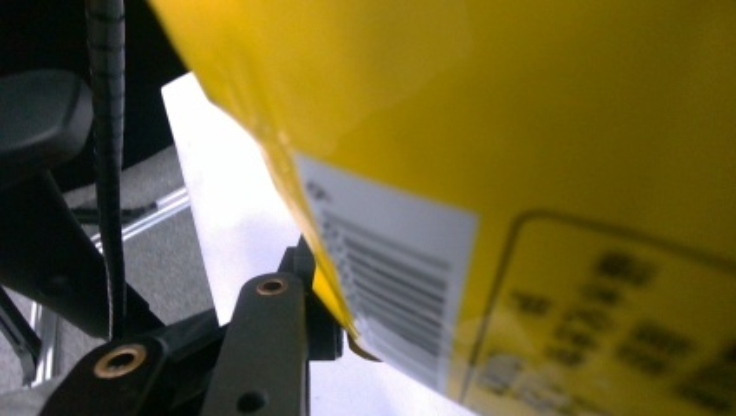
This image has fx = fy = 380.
Depth estimate for the spot at (148, 373), please.

About 63 millimetres from the camera.

How far is the spot at (257, 340) away from the spot at (283, 375)?

Roughly 10 millimetres.

Work out how far the spot at (25, 139) is from the spot at (148, 212).

approx 1154 millimetres

Looking at this photo, what's the depth of the spot at (148, 212)?

1202 millimetres.

